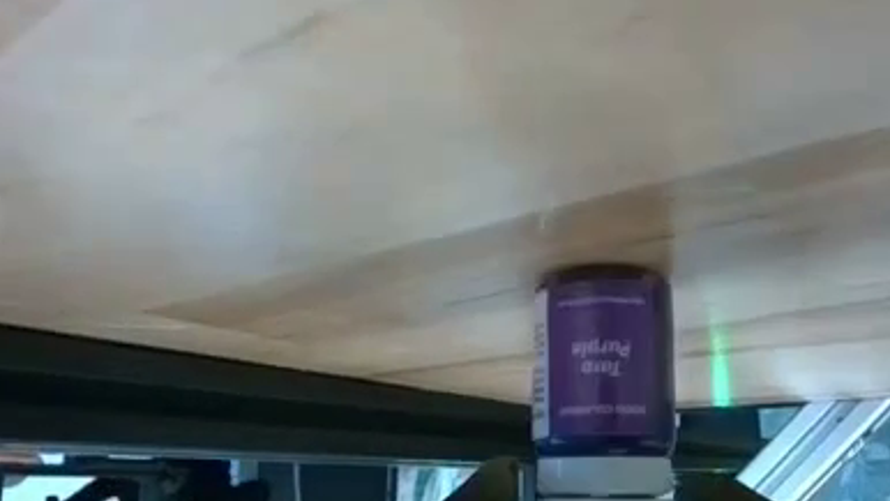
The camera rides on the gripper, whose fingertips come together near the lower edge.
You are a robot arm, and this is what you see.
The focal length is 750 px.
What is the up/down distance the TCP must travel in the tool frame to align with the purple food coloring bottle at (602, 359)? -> 2.4 centimetres up.
